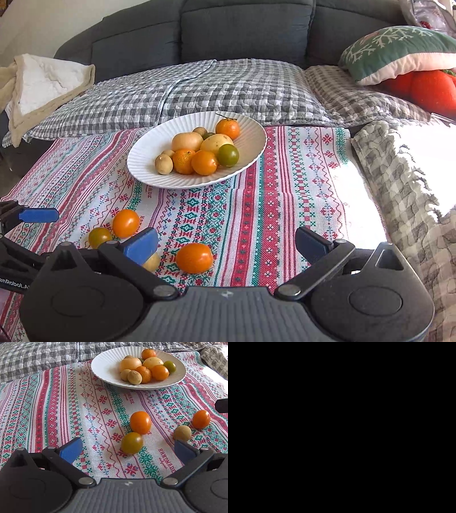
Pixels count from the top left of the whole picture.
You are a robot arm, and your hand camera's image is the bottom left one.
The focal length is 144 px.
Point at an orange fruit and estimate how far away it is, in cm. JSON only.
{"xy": [140, 422], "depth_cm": 20.4}
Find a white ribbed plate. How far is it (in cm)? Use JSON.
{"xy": [104, 367], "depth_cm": 31.4}
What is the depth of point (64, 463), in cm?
7.5
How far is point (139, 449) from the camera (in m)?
0.182
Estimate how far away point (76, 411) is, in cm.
23.5
